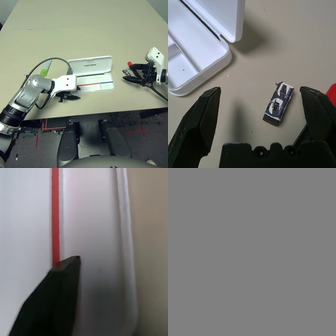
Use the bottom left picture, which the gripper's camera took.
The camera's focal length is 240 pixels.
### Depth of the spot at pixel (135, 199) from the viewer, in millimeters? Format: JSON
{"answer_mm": 129}

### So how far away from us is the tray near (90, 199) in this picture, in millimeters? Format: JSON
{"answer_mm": 131}

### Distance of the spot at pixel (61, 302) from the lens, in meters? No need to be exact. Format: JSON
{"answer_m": 0.09}

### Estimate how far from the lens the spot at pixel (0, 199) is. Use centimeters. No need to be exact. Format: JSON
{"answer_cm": 14}

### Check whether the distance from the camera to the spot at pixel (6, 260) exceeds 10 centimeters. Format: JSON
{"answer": true}

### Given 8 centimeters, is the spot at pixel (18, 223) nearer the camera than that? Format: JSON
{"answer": false}

